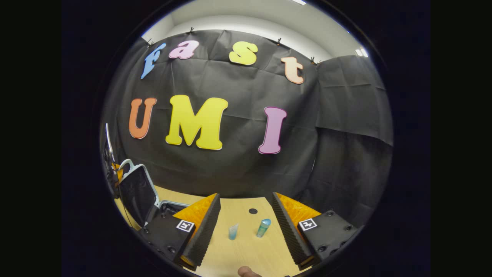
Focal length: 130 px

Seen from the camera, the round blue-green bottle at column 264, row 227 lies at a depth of 42.4 cm.
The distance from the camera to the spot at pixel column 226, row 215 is 63.4 cm.
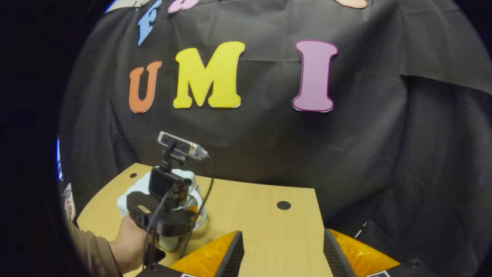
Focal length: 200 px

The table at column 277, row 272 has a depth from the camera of 39.8 cm.
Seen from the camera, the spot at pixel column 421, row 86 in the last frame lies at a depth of 57.8 cm.
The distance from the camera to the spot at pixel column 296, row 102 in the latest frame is 72.9 cm.
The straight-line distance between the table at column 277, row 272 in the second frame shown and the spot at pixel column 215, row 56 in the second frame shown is 92.2 cm.
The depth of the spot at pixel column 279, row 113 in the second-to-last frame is 72.9 cm.
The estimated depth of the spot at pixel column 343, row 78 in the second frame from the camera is 67.9 cm.
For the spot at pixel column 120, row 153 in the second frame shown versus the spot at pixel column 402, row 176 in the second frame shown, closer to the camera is the spot at pixel column 402, row 176 in the second frame shown.
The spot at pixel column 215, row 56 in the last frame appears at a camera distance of 78.8 cm.
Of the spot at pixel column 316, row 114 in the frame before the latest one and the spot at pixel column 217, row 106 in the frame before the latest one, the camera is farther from the spot at pixel column 316, row 114 in the frame before the latest one.
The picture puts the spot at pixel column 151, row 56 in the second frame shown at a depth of 91.4 cm.
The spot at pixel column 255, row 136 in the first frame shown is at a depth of 72.9 cm.
